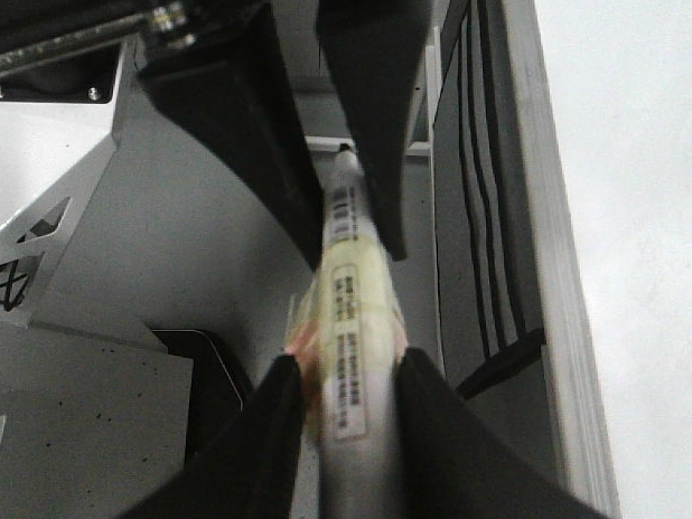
The extra depth of the point at (187,365) over the point at (582,474) is 61.5 cm.
Looking through the camera, the point at (202,228) is about 117.2 cm away.
The depth of the point at (510,275) is 42.7 cm.
The depth of the point at (40,9) is 11.0 cm.
Between the point at (459,154) and the point at (497,277), the one more in the foreground is the point at (497,277).
